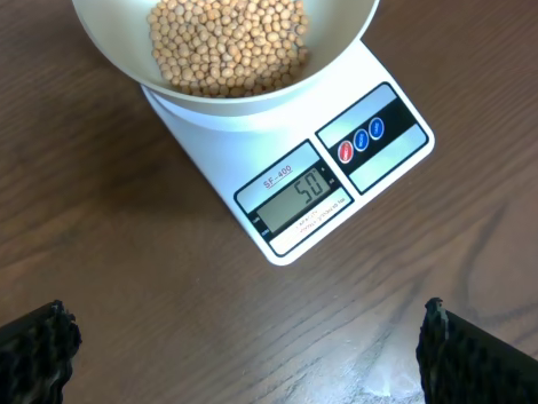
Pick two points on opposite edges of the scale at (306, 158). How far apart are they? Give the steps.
Actual size ≈ 15.1 cm
Edge pixels: (209, 181), (374, 57)
Size in pixels = sqrt((374 - 209)^2 + (181 - 57)^2) = 206 px
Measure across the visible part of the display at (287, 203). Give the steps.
Actual size ≈ 5.1 cm
Edge pixels: (264, 221), (323, 177)
Size in pixels = sqrt((323 - 264)^2 + (221 - 177)^2) = 74 px
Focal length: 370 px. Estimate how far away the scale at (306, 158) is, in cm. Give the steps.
Depth = focal length * actual size / size in pixels = 370 * 15.1 / 206 = 27.1 cm
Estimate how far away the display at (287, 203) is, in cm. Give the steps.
Depth = focal length * actual size / size in pixels = 370 * 5.1 / 74 = 25.5 cm
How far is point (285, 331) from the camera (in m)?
0.26
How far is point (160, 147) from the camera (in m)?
0.28
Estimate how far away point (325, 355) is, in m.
0.26
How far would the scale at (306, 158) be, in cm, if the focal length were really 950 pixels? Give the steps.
Depth = focal length * actual size / size in pixels = 950 * 15.1 / 206 = 69.6 cm
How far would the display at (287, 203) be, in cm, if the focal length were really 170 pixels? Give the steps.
Depth = focal length * actual size / size in pixels = 170 * 5.1 / 74 = 11.7 cm
